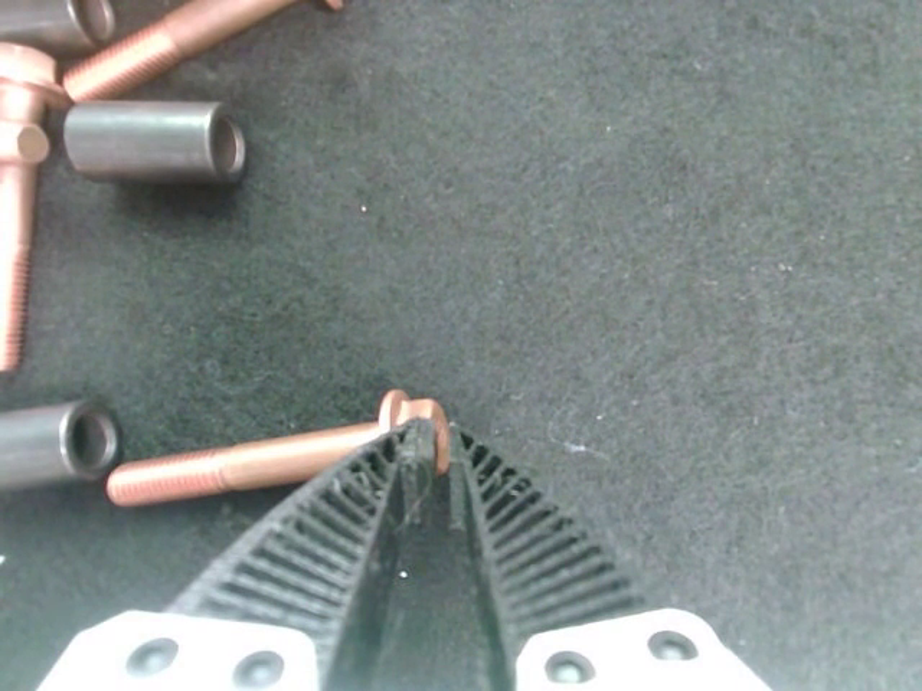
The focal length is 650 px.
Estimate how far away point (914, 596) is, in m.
0.127
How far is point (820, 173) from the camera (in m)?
0.139
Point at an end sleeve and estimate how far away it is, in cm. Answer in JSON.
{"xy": [58, 439], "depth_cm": 14.2}
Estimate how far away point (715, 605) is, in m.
0.132
